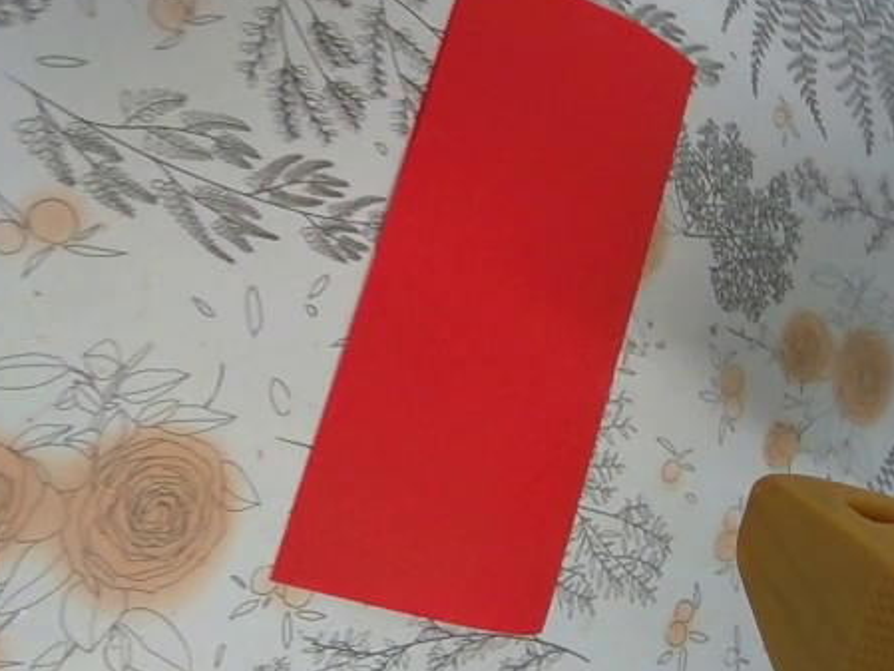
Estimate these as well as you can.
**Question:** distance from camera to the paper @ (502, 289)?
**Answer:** 24.5 centimeters

